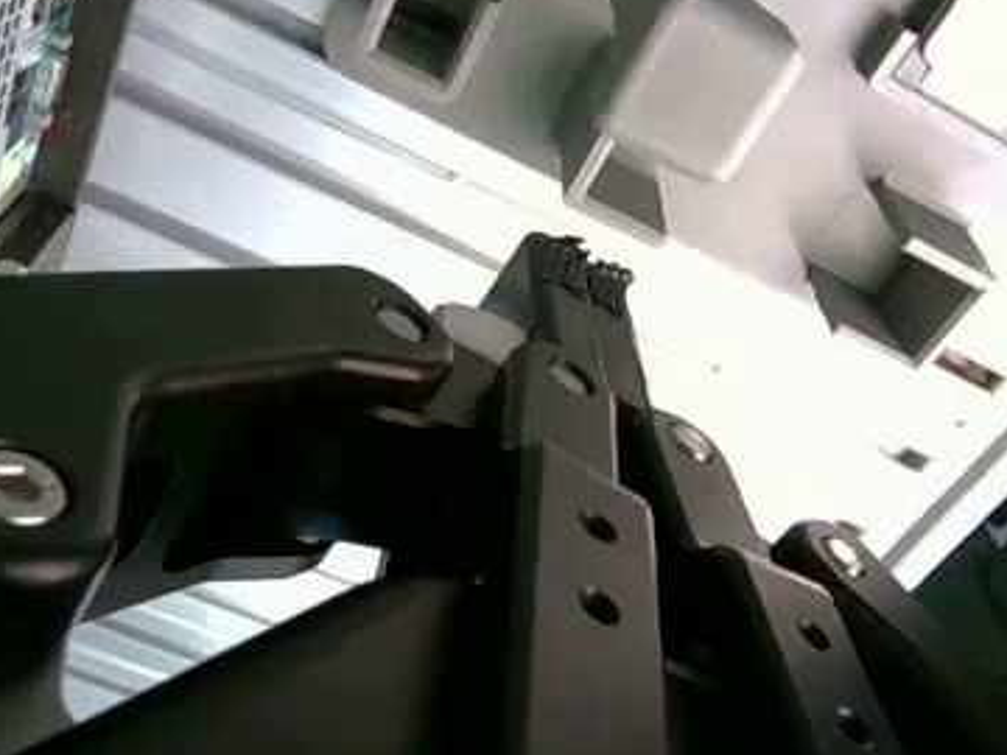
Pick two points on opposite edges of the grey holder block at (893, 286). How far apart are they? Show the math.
Real size ≈ 4.4 cm
Opposite edges: (857, 334), (947, 216)
Size in pixels = √((947 − 857)² + (334 − 216)²) = 148 px
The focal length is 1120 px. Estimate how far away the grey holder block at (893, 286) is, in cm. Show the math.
Distance = focal length × real size / size in pixels = 1120 × 4.4 / 148 = 33.3 cm
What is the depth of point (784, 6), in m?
0.31
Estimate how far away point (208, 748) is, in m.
0.07
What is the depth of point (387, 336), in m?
0.12
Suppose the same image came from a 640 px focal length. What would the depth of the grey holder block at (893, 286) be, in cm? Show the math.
Distance = focal length × real size / size in pixels = 640 × 4.4 / 148 = 19.0 cm
